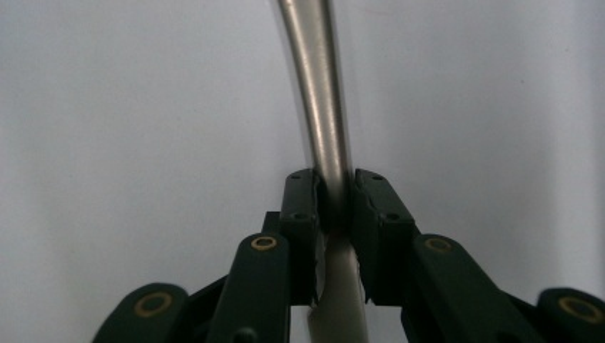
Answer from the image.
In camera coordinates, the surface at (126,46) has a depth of 98 millimeters.
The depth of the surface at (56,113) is 101 millimeters.
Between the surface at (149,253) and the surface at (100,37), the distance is 73 millimeters.
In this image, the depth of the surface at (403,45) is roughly 102 millimeters.
